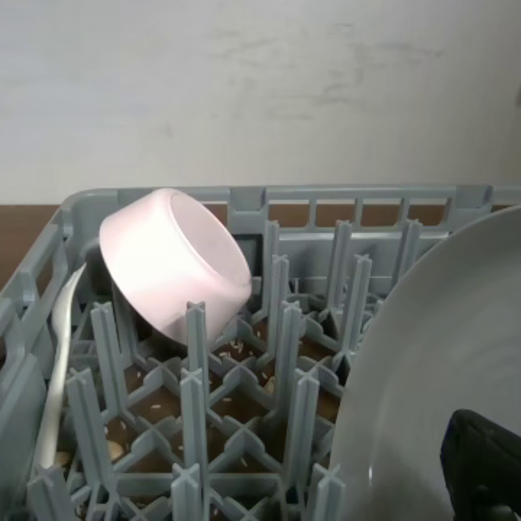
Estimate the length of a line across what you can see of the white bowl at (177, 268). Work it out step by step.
True span ≈ 10.5 cm
Opposite edges: (131, 204), (223, 326)
Span in pixels = sqrt((223 - 131)^2 + (326 - 204)^2) = 153 px
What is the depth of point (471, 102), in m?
0.557
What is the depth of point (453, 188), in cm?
39.4
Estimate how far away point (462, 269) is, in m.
0.176
